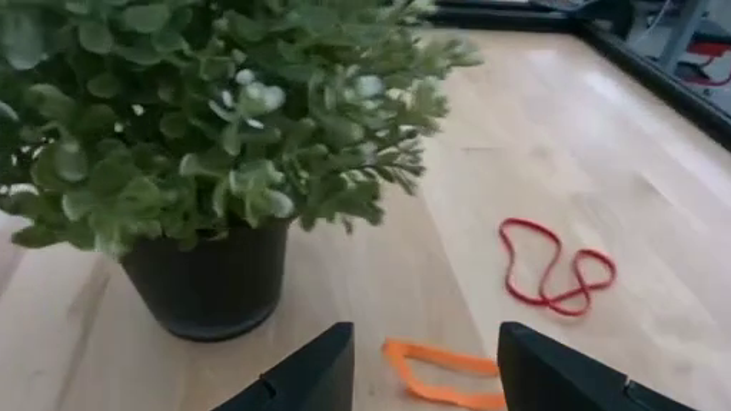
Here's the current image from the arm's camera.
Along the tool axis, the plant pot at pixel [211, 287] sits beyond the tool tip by 3 inches.
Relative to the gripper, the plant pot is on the left.
